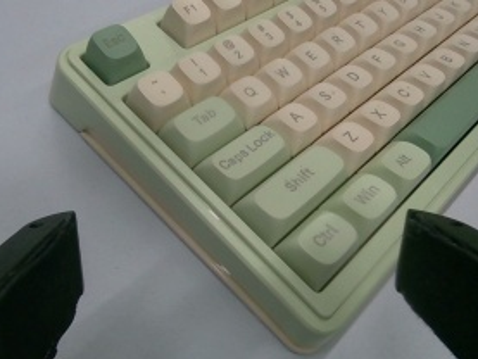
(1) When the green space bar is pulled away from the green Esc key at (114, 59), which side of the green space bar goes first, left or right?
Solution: right
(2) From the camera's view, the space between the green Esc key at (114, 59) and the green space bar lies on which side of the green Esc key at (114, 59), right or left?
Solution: right
